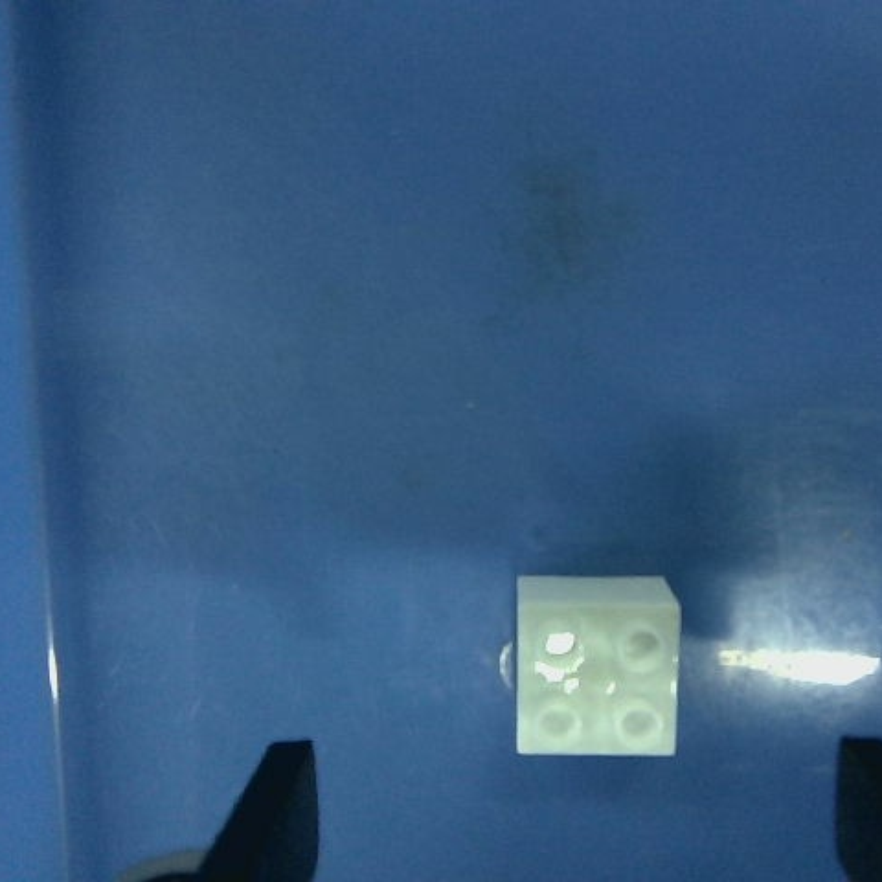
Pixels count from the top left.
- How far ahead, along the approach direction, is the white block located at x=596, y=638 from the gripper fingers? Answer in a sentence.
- Measured along the approach axis, the fingertips are short of the white block located at x=596, y=638 by 1.8 cm.
